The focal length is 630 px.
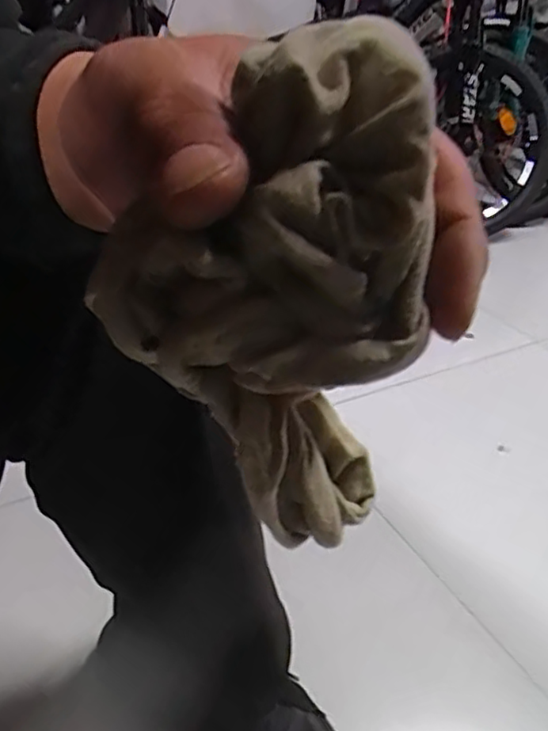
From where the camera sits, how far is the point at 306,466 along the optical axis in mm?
185

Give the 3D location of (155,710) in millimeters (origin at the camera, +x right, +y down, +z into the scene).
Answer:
(-108, 315, 575)

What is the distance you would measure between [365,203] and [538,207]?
5.807 ft

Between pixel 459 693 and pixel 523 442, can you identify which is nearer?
pixel 459 693

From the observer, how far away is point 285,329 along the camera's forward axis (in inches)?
5.67

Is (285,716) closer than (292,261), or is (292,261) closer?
(292,261)

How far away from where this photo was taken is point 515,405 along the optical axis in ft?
3.456

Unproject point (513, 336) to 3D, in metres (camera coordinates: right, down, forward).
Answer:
(0.467, -0.057, 1.218)

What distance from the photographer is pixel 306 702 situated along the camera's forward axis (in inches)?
23.00

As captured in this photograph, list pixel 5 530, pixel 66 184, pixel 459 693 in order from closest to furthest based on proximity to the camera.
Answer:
pixel 66 184 < pixel 459 693 < pixel 5 530

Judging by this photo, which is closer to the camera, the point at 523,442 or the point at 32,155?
the point at 32,155

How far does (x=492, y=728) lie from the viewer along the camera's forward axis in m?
0.616

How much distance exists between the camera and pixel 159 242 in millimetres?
136

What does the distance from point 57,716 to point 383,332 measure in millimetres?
627

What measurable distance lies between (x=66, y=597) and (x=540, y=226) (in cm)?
146.2

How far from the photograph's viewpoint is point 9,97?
241mm

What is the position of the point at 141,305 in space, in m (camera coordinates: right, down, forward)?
(-0.031, -0.014, 0.148)

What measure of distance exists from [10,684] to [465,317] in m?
0.678

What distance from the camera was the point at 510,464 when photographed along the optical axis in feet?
3.158

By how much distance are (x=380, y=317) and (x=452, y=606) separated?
672 mm

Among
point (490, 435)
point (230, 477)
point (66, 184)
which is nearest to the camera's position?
point (66, 184)

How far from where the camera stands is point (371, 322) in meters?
0.147
